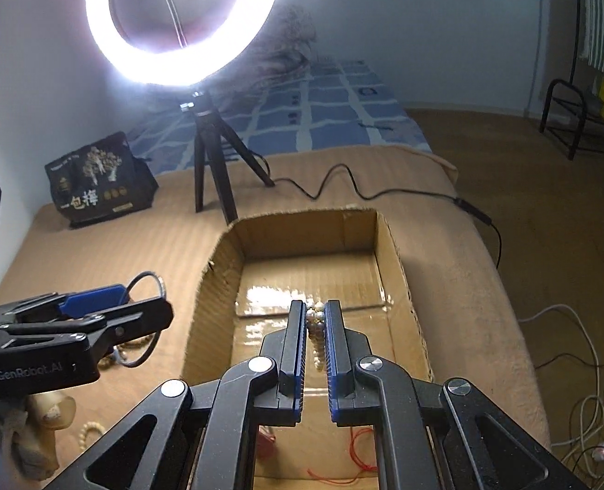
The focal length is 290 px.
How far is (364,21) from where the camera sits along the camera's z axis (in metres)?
1.08

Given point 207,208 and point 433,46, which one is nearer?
point 207,208

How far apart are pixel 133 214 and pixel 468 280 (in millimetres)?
547

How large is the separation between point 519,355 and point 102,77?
4.312 feet

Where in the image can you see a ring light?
(181, 6)

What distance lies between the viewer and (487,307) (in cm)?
25.5

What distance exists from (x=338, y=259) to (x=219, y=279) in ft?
0.43

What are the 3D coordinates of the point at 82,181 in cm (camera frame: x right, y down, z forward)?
(-42.5, -11.6, 41.8)

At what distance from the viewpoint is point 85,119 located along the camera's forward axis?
695 mm

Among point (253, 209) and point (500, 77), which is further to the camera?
point (500, 77)

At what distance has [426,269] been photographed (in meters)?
0.30

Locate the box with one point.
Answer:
(386, 252)

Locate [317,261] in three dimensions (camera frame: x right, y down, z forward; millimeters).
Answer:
(17, 19, 320)

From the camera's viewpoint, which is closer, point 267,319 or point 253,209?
point 267,319

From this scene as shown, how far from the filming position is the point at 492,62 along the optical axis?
3.666 feet

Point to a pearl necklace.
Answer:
[317, 321]

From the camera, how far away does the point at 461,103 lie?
1353mm

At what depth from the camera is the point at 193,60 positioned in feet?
0.81

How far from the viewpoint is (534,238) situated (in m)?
0.69

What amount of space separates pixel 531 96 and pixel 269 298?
2004 mm
